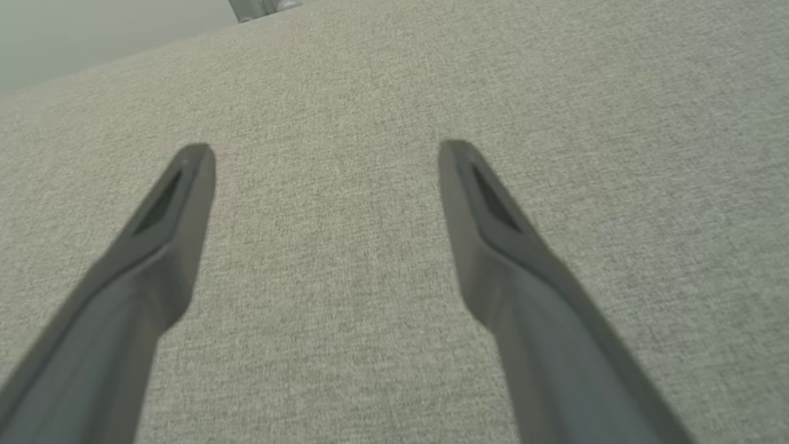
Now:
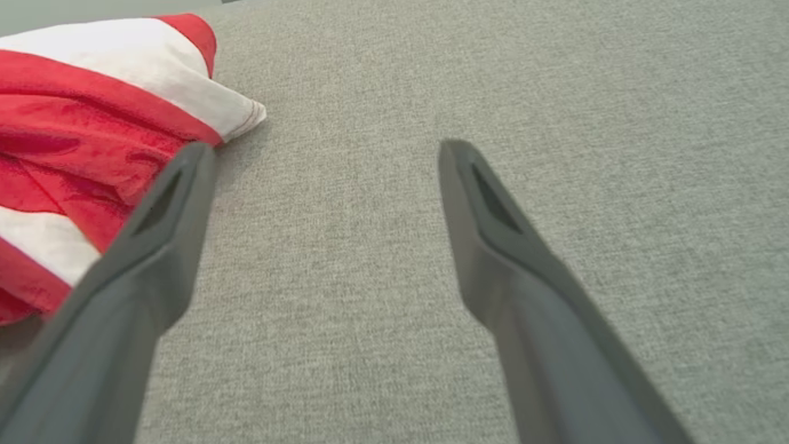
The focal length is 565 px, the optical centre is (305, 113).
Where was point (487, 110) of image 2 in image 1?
[517, 137]
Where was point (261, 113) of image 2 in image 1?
[277, 153]
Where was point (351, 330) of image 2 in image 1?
[385, 402]
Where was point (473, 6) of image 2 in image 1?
[494, 16]
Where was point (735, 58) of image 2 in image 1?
[787, 62]
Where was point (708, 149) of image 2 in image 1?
[765, 172]
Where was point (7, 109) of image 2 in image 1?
moved
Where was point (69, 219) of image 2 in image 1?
hidden
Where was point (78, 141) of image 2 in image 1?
moved
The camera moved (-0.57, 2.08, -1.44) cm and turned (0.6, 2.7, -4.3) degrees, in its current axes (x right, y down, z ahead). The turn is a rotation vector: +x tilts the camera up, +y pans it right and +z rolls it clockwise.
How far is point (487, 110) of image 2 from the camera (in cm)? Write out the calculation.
Match in image 1: (517, 137)
Lens distortion: small
With the camera's turn undone = (517, 137) rotated by (-0.6, -2.7, 4.3) degrees = (485, 157)
Parallax in y = 157 − 110 = 47 px
Pixels from centre = 157 − 113 = 44 px
Depth = (focal length × move down − pixels from centre × move ahead) ÷ parallax = (565 × 2.08 − 44 × (-1.44)) ÷ 47 = (1175.2 − (-63.36)) ÷ 47 = 1238.56 ÷ 47 = 26.4 cm
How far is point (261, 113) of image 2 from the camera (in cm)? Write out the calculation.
Match in image 1: (277, 153)
Lens distortion: small
With the camera's turn undone = (277, 153) rotated by (-0.6, -2.7, 4.3) degrees = (247, 156)
Parallax in y = 156 − 113 = 43 px
Pixels from centre = 156 − 113 = 43 px
Depth = (focal length × move down − pixels from centre × move ahead) ÷ parallax = (565 × 2.08 − 43 × (-1.44)) ÷ 43 = (1175.2 − (-61.92)) ÷ 43 = 1237.12 ÷ 43 = 28.8 cm
